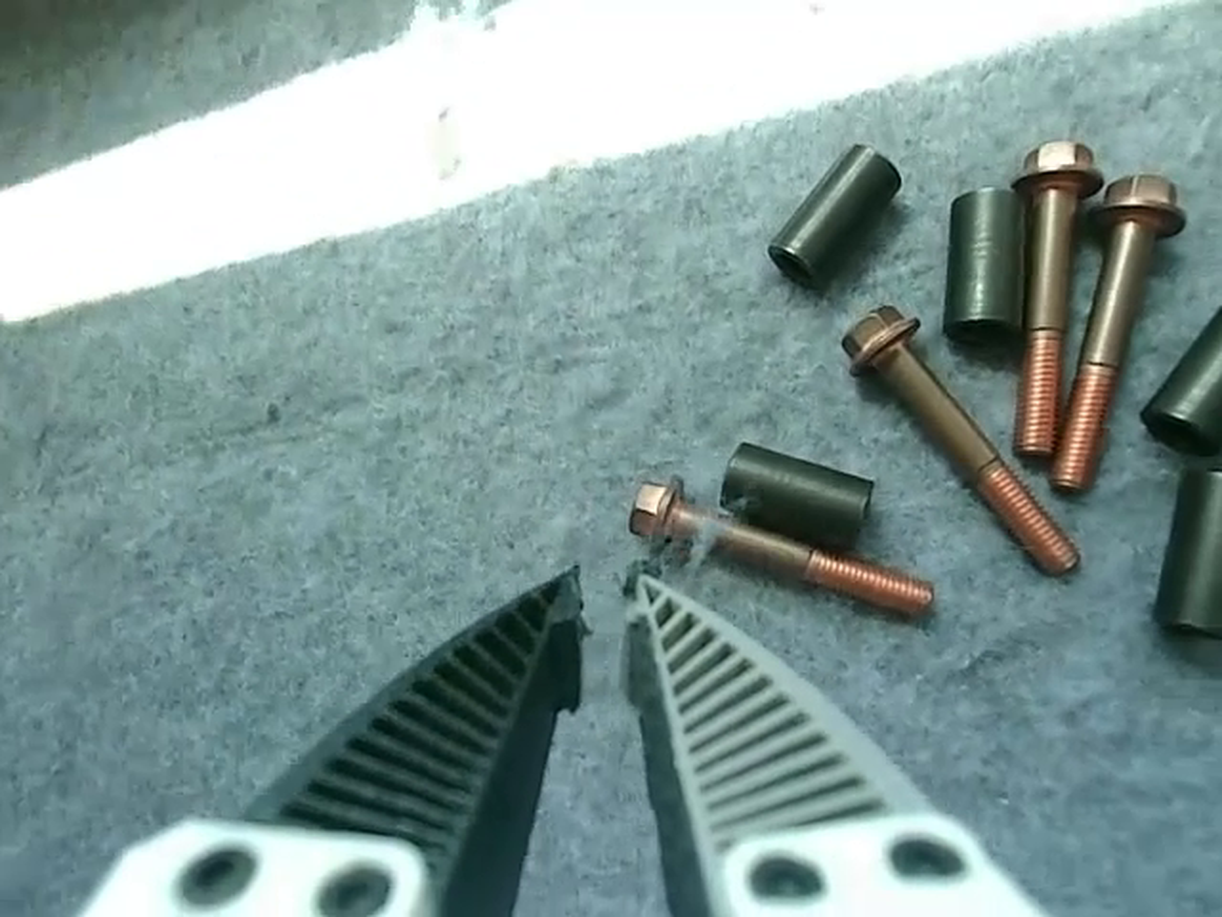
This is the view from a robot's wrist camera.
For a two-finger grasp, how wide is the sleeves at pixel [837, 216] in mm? about 19 millimeters
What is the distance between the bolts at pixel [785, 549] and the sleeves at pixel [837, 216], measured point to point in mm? about 85 millimeters
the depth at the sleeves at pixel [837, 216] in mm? about 218 millimeters
